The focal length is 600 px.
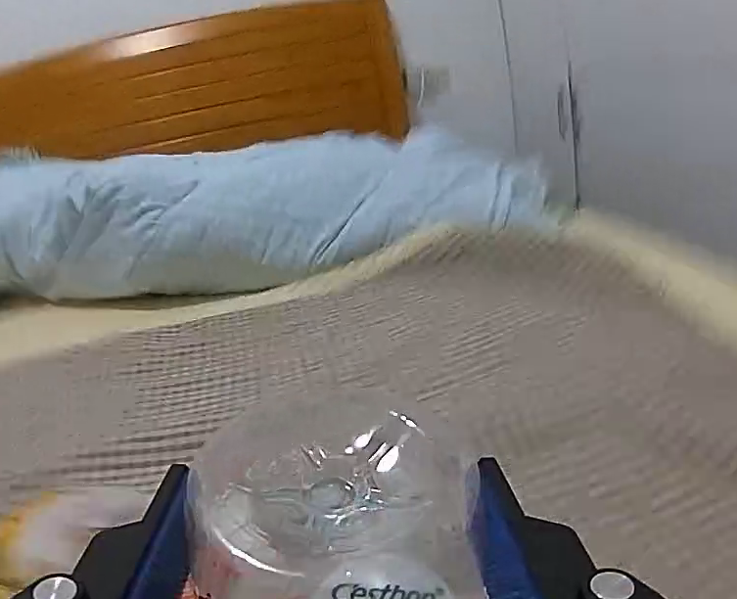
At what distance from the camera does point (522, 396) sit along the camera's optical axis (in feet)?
1.741

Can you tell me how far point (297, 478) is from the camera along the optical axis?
112 millimetres

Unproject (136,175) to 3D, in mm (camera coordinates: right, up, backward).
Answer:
(-383, 209, -938)

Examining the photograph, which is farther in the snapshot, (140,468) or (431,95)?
(431,95)

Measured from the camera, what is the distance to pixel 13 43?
5.600ft

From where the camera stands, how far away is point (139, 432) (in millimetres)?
561

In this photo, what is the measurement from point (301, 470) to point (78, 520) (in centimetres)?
29.8

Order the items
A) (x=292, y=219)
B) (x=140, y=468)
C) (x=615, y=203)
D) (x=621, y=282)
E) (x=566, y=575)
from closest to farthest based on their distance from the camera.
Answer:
(x=566, y=575), (x=140, y=468), (x=621, y=282), (x=292, y=219), (x=615, y=203)

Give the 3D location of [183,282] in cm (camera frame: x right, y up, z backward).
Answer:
(-29.0, 2.8, -91.9)

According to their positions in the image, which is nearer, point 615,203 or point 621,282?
point 621,282

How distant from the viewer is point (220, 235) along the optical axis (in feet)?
2.961

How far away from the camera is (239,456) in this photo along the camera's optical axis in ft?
0.378

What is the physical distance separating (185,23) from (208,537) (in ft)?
6.674

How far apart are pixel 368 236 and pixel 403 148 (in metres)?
0.233

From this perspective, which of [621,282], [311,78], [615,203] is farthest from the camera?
[311,78]

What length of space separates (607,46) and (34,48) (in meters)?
1.845

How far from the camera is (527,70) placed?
200.2cm

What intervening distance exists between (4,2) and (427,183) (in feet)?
5.778

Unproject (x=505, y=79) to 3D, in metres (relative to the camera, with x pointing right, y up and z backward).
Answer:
(0.524, 0.830, -2.141)

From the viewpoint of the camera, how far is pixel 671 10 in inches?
46.77

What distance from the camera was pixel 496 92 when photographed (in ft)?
7.049

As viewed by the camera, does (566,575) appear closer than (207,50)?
Yes

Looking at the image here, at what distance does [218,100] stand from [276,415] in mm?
1944
